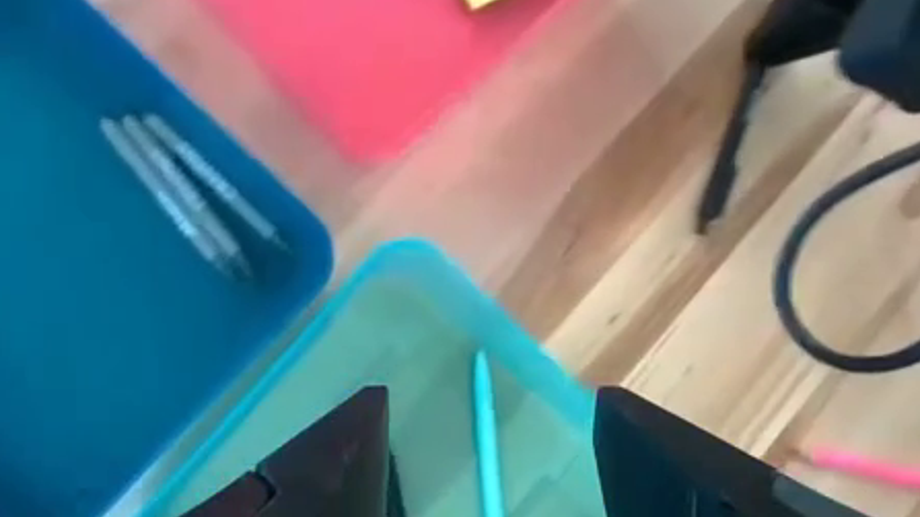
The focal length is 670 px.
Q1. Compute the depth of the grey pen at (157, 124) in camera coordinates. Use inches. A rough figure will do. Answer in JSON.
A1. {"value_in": 11}

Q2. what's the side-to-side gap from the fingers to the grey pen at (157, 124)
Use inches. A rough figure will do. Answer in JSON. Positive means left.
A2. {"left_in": 5}

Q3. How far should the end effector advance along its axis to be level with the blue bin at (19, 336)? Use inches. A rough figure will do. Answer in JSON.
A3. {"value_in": 6}

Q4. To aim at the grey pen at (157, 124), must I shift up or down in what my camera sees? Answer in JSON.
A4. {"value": "up"}

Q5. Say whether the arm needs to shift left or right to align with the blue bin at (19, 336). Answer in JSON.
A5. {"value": "left"}

